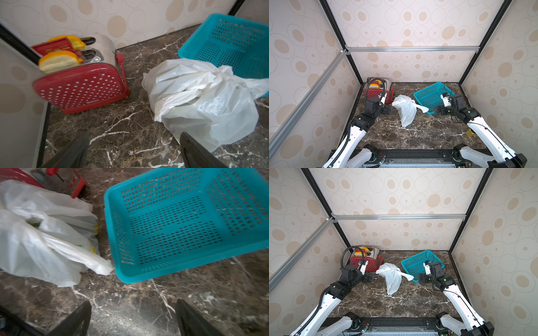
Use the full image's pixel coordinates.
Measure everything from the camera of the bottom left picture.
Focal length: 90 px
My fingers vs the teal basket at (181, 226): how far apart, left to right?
15.6 cm right to line up with the teal basket at (181, 226).
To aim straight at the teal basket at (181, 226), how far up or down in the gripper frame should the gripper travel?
Jog 1.8 cm up.
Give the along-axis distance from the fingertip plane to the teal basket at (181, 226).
I'd say 25.3 cm.
